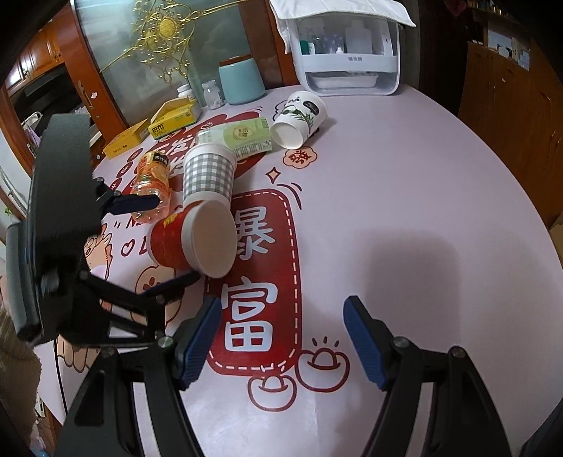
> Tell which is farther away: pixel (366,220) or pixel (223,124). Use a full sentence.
Of pixel (366,220) and pixel (223,124), the more remote from the camera is pixel (223,124).
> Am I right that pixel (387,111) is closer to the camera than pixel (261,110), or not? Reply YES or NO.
YES
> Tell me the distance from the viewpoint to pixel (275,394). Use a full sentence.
The image puts pixel (275,394) at a depth of 0.140 m.
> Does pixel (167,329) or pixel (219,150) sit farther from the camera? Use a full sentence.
Of the two, pixel (167,329) and pixel (219,150), the farther is pixel (219,150).
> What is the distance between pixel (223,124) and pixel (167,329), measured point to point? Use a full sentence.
From pixel (223,124) to pixel (167,329) it is 0.276 m.
